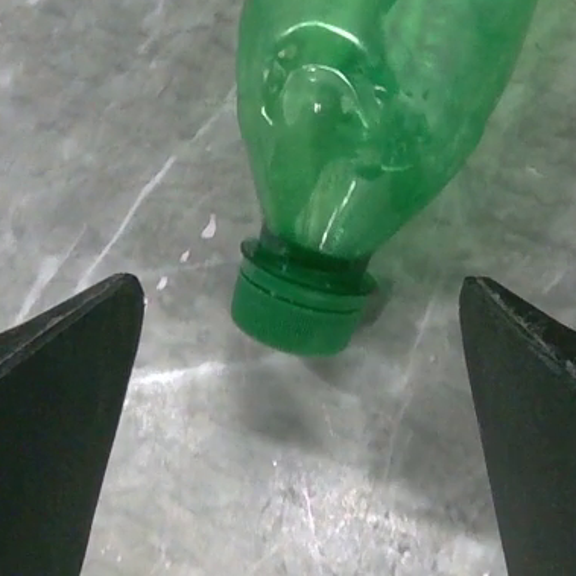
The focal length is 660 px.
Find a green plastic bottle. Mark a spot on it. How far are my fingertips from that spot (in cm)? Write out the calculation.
Where the fingertips would meet: pixel (301, 291), depth ≈ 14.9 cm
Green plastic bottle: pixel (385, 43), depth ≈ 12.2 cm
Forward = object depth − fingertip depth = 12.2 − 14.9 = -2.7 cm
Right of the fingertips ≈ 1.7 cm
Down from the fingertips ≈ -4.9 cm
Total distance = √(forward² + right² + down²) = √((-2.7)² + 1.7² + (-4.9)²) = 5.8 cm
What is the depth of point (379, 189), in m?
0.132
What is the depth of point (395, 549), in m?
0.160
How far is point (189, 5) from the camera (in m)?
0.195
